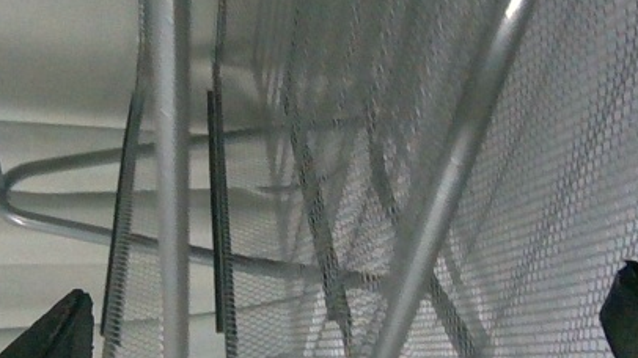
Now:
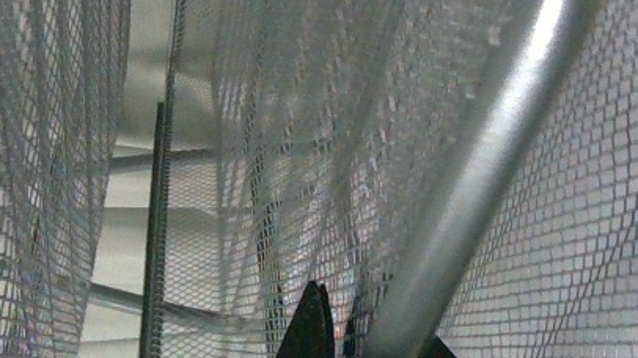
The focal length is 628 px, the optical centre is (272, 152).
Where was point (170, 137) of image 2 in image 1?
[222, 120]
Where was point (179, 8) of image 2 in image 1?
[224, 4]
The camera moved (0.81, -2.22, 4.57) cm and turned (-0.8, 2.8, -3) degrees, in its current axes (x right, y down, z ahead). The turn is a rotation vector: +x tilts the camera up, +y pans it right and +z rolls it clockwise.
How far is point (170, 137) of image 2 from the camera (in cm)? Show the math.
Same point in image 1: (222, 120)
Lens distortion: small
Corrected for the turn = (222, 120) rotated by (0.8, -2.8, 3) degrees = (193, 108)
Disparity in y = 108 - 137 = -29 px
Pixels from centre = 108 - 152 = -44 px
Depth = (focal length * move down - pixels from centre * move ahead) / disparity = (628 * (-2.22) - (-44) * 4.57) / (-29) = (-1394.16 - (-201.08)) / (-29) = -1193.08 / (-29) = 41.1 cm
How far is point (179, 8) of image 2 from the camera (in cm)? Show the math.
Same point in image 1: (224, 4)
Lens distortion: small
Corrected for the turn = (224, 4) rotated by (0.8, -2.8, 3) degrees = (201, -9)
Disparity in x = 201 - 179 = 22 px
Pixels from centre = 201 - 272 = -71 px
Depth = (focal length * move right - pixels from centre * move ahead) / disparity = (628 * 0.81 - (-71) * 4.57) / 22 = (508.68 - (-324.47)) / 22 = 833.15 / 22 = 37.9 cm
